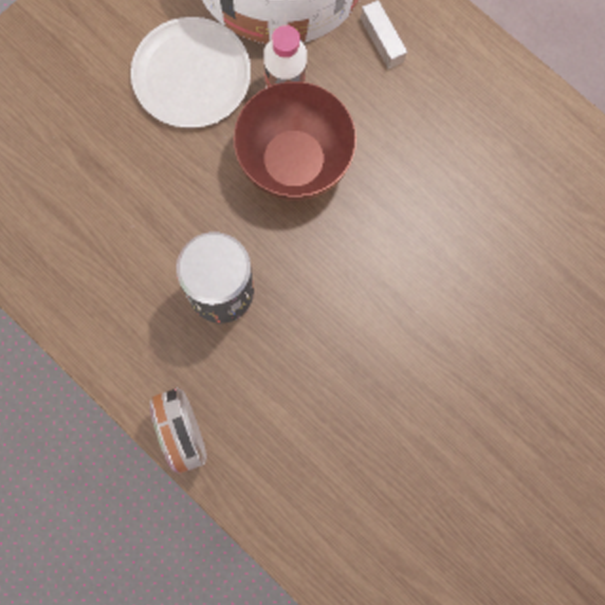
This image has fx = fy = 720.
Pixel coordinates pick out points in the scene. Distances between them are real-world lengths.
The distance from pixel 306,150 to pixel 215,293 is 10 inches.
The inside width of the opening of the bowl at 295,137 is 5 inches.
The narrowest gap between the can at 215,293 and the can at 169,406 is 3 inches.
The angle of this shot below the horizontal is 77°.
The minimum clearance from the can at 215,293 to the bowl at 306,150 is 3 inches.
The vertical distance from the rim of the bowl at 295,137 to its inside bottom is 2 inches.
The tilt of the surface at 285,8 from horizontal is 89°.
